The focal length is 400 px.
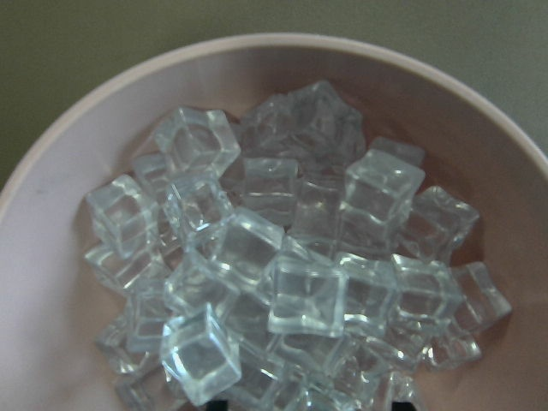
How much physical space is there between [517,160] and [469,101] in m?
0.025

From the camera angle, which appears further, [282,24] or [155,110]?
[282,24]

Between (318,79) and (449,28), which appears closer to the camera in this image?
(318,79)

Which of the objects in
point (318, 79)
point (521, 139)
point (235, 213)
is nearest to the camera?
point (521, 139)

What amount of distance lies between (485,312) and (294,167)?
0.316ft

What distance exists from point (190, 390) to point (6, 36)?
0.206 m

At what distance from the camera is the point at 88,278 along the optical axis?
0.173 m

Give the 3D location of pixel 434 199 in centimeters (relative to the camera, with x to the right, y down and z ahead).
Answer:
(6.5, -0.2, 16.1)

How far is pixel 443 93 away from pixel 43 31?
205mm

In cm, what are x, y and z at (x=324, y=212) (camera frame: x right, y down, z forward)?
(2.0, 0.3, 15.9)

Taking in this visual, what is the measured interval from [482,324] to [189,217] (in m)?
0.126

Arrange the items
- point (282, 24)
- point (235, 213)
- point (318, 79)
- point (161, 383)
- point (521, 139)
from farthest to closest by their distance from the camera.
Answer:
point (282, 24) → point (161, 383) → point (235, 213) → point (318, 79) → point (521, 139)

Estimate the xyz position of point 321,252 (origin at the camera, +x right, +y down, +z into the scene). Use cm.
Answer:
(1.9, 2.0, 16.1)

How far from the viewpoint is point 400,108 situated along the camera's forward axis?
135mm

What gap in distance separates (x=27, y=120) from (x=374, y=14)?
0.193 metres

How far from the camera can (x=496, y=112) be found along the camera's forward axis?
0.110m

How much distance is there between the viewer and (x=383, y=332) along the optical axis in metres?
0.159

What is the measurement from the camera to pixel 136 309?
0.158 meters

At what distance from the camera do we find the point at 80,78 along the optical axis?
212 millimetres

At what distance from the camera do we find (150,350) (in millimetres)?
160

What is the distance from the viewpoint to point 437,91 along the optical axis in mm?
114

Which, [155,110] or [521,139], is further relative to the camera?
[155,110]

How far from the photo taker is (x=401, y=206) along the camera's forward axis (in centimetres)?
14.6
